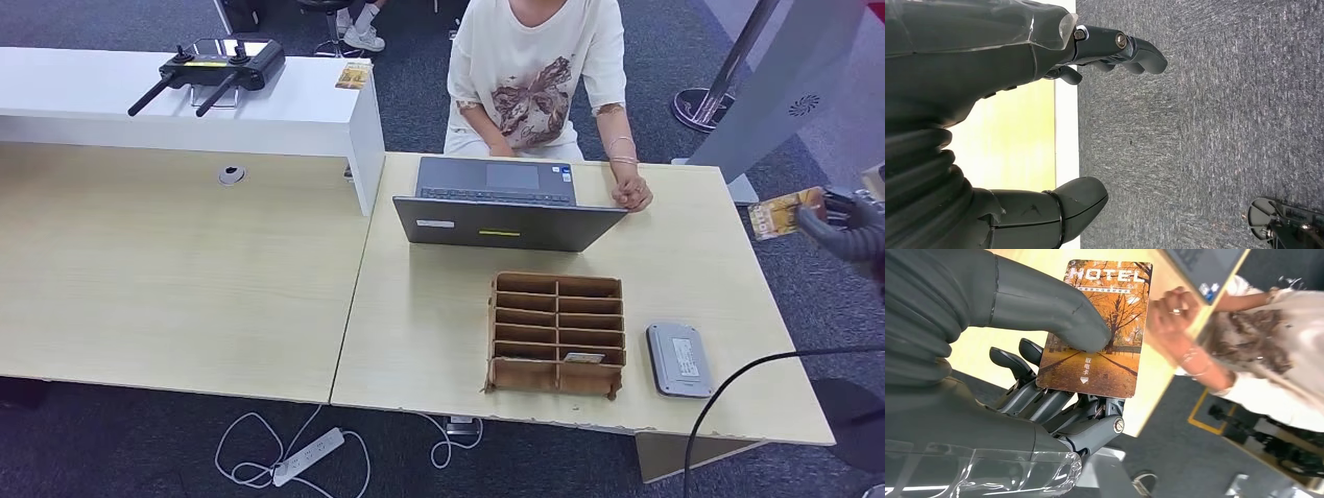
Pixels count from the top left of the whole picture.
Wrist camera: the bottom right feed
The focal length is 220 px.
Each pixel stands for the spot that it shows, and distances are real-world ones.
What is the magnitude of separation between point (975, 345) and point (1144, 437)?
1.60 m

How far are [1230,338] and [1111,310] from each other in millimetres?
763

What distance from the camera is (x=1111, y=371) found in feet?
0.41

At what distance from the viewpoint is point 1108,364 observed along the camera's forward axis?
12.5 centimetres

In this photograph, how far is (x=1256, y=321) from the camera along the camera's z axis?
2.394 feet

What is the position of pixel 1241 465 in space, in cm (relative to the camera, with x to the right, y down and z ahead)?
(161.1, 104.3, 259.0)

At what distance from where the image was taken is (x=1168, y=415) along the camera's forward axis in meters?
1.80

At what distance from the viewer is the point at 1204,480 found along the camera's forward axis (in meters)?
2.35

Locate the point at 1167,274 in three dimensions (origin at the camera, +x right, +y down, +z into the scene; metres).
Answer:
(0.128, -0.208, 0.451)

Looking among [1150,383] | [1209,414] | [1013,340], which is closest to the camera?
[1013,340]

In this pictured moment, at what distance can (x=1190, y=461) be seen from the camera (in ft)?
6.96

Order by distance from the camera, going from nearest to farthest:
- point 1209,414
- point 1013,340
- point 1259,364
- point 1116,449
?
point 1013,340 < point 1259,364 < point 1116,449 < point 1209,414

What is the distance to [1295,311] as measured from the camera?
672mm

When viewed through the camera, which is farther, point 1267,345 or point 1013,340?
point 1267,345

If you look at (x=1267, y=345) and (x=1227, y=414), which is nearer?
(x=1267, y=345)

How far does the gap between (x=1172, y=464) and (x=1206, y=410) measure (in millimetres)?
575

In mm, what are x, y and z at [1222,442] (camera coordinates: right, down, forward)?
(1213, 670, 2262)

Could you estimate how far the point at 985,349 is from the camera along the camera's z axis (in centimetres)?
34.0

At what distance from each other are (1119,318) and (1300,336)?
2.466 ft

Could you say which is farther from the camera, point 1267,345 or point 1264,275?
point 1264,275

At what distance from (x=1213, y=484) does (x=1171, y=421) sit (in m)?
1.23

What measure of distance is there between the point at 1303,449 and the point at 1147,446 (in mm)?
1056

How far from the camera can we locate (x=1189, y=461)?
83.39 inches
